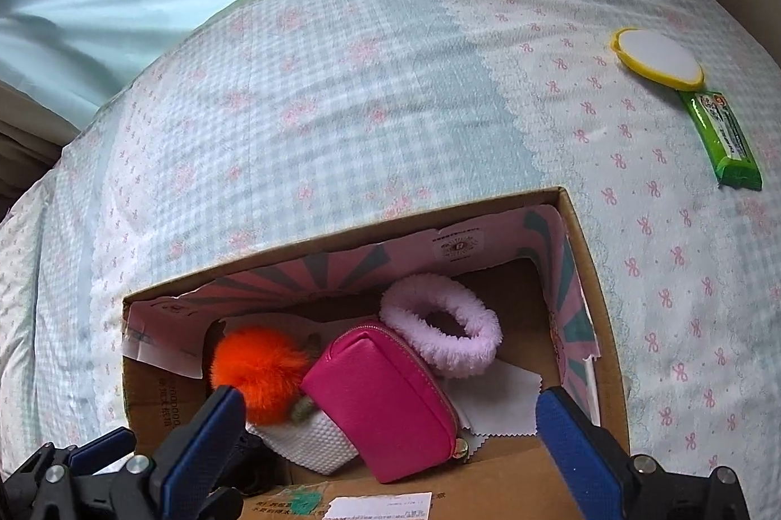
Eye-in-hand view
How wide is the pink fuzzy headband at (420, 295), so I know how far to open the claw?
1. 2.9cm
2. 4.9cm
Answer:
2.
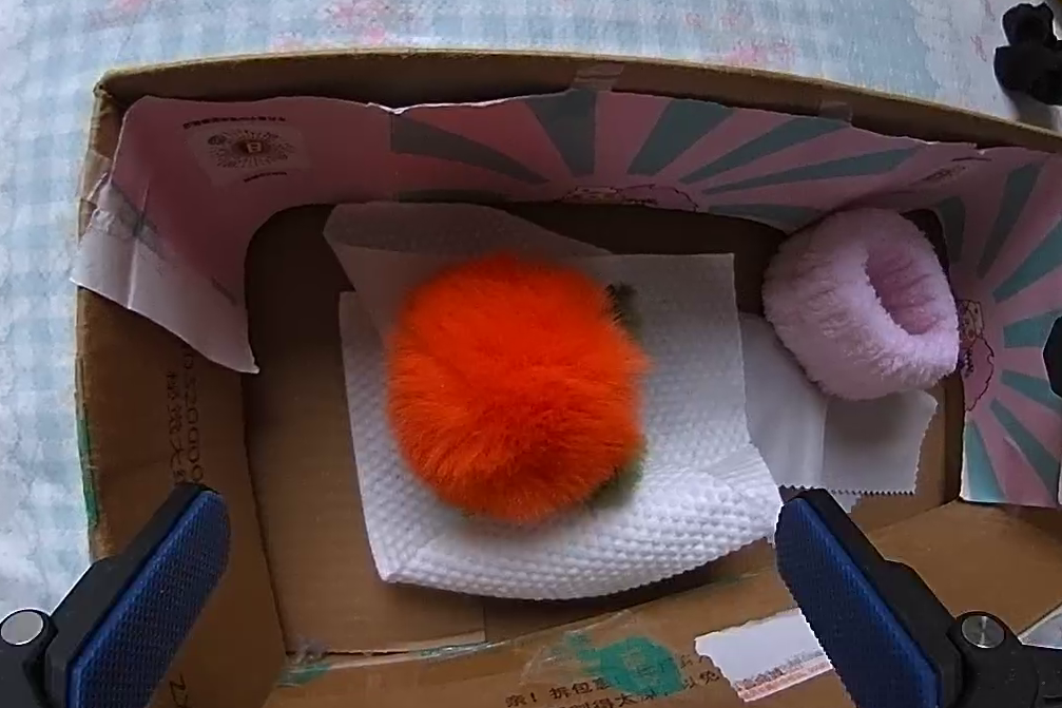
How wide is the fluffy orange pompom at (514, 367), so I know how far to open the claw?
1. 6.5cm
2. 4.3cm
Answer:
1.
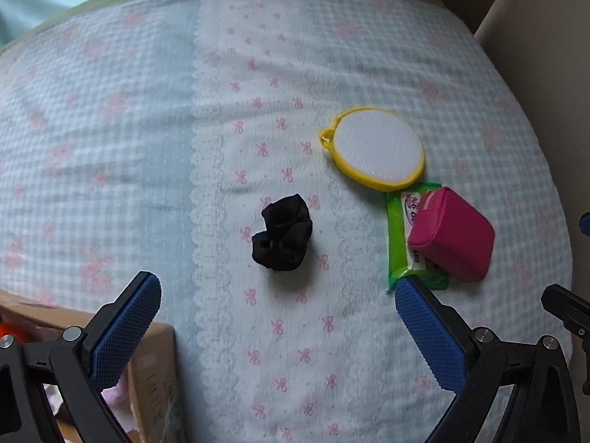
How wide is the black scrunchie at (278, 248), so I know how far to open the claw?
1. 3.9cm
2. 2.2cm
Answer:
1.
